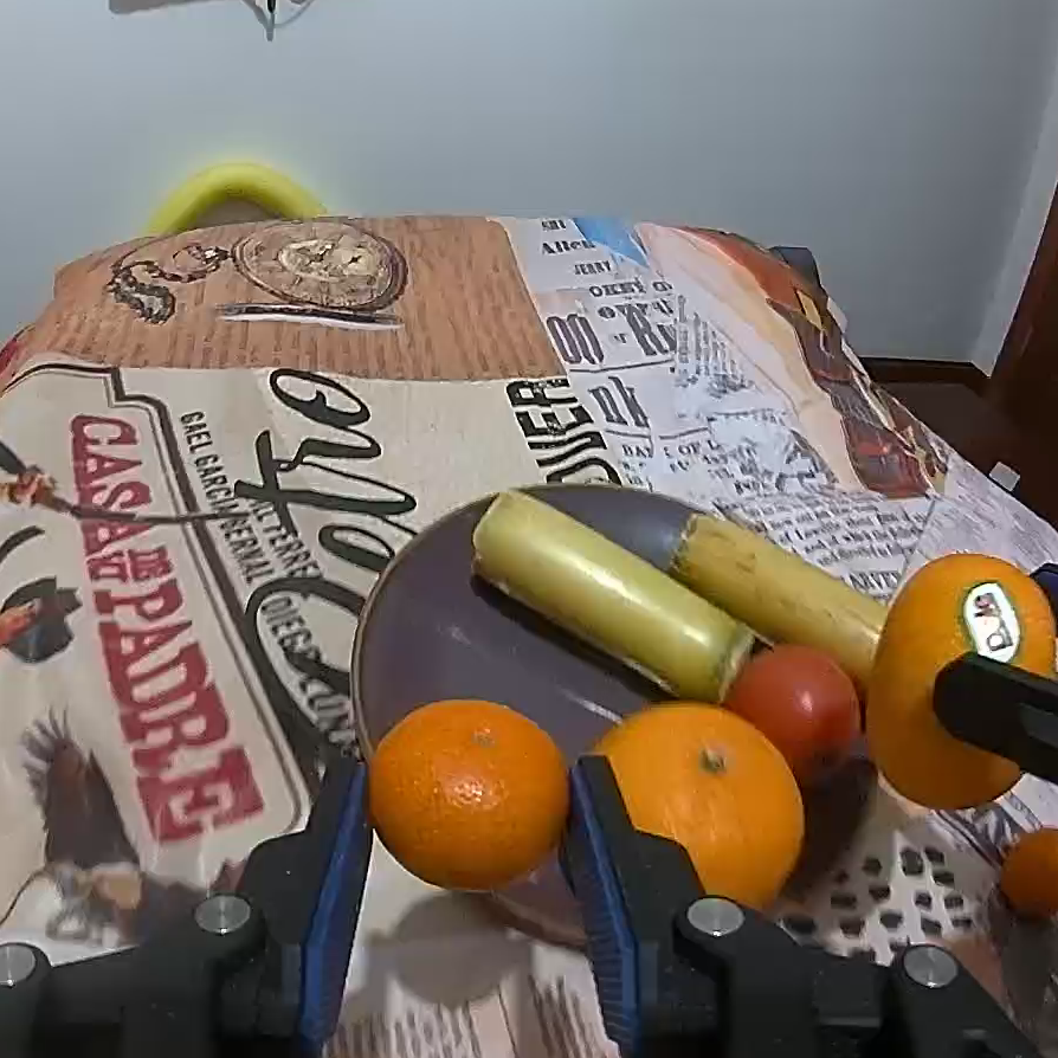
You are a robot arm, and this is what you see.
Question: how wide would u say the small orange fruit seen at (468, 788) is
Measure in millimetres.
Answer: 32 mm.

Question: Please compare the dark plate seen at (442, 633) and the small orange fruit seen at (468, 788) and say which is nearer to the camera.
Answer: The small orange fruit.

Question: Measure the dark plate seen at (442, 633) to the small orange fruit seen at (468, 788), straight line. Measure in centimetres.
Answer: 15.6 cm.

